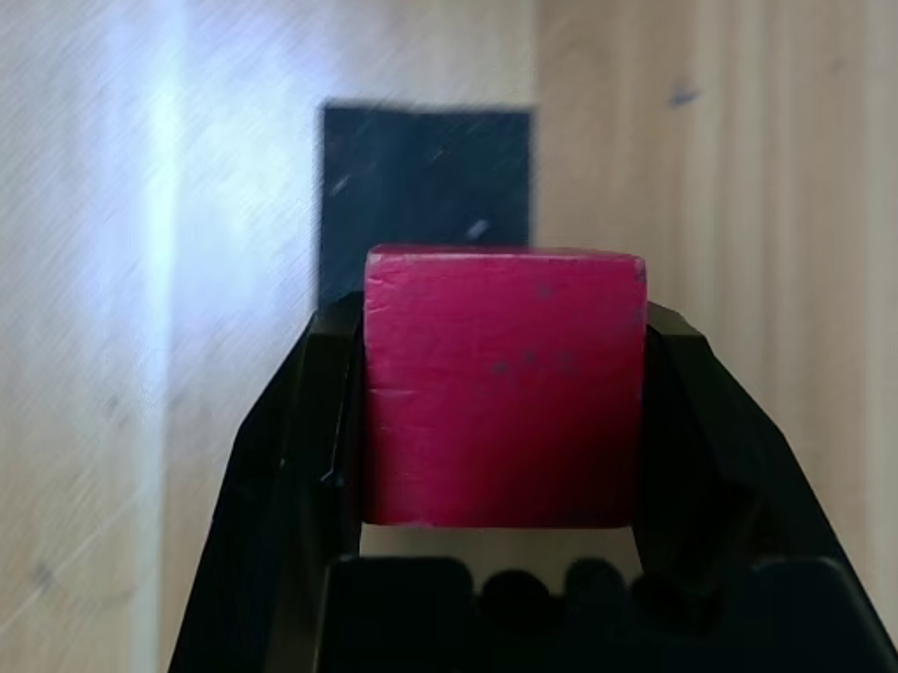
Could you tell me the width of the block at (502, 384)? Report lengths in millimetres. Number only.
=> 39
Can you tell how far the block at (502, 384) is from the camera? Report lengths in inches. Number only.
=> 4
